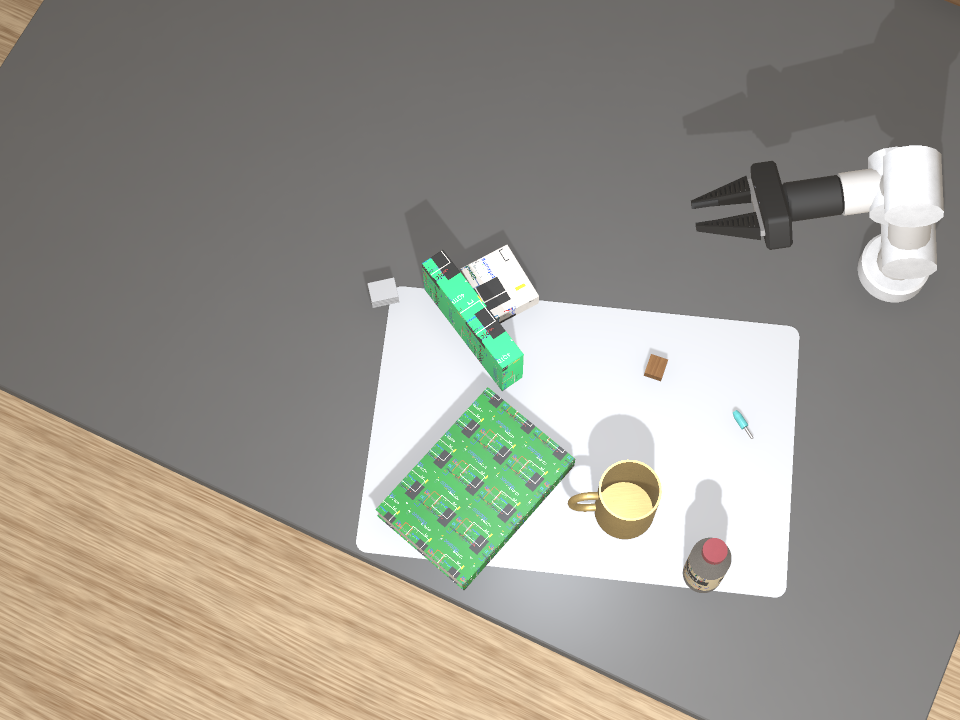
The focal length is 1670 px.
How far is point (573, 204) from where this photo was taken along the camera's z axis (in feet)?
7.563

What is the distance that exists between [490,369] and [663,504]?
286 millimetres

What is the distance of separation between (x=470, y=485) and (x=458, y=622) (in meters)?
0.754

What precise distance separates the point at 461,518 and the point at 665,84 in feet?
2.305

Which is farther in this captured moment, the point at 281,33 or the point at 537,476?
the point at 281,33

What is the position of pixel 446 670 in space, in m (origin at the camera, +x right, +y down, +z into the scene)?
(-0.056, 0.522, 2.806)

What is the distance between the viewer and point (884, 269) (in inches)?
85.28

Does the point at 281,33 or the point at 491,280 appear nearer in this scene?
the point at 491,280

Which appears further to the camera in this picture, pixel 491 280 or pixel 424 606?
pixel 424 606

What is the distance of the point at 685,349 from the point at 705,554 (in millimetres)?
336

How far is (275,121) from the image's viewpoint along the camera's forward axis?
235.2 cm

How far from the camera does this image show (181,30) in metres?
2.403

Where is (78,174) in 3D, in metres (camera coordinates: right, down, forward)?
(-0.559, -0.258, 2.326)

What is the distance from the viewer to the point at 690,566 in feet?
6.738

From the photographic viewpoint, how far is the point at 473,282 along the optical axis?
2.235 m

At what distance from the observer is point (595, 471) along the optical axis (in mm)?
2175

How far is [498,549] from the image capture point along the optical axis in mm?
2127
